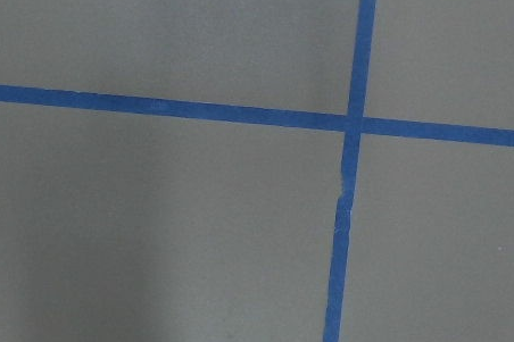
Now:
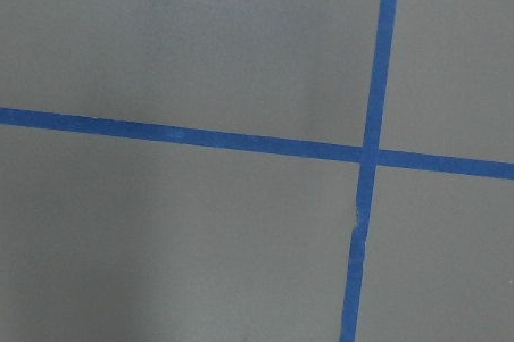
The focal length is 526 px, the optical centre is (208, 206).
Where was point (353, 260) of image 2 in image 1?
[339, 229]
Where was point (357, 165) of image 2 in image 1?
[342, 133]
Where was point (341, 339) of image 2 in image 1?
[328, 308]
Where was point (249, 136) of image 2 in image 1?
[233, 107]
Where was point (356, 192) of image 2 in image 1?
[341, 161]
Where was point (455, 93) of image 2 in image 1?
[439, 59]
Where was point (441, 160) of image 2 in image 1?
[427, 127]
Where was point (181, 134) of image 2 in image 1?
[165, 106]
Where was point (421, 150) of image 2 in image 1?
[406, 117]
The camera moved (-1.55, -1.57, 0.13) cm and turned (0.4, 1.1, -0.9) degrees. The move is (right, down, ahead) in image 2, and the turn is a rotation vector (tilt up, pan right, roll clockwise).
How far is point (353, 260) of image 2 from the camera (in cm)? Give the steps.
In image 1: (339, 229)
Lens distortion: small
Corrected for the turn = (339, 229) rotated by (-0.4, -1.1, 0.9) degrees = (328, 235)
Disparity in x = 328 - 353 = -25 px
Pixels from centre = 328 - 208 = 120 px
Depth = (focal length * move right - pixels from centre * move ahead) / disparity = (526 * (-1.55) - 120 * 0.13) / (-25) = (-815.3 - 15.6) / (-25) = -830.9 / (-25) = 33.2 cm
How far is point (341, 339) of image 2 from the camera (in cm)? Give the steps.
In image 1: (328, 308)
Lens distortion: small
Corrected for the turn = (328, 308) rotated by (-0.4, -1.1, 0.9) degrees = (316, 313)
Disparity in y = 313 - 339 = -26 px
Pixels from centre = 313 - 206 = 107 px
Depth = (focal length * move down - pixels from centre * move ahead) / disparity = (526 * (-1.57) - 107 * 0.13) / (-26) = (-825.82 - 13.91) / (-26) = -839.73 / (-26) = 32.3 cm
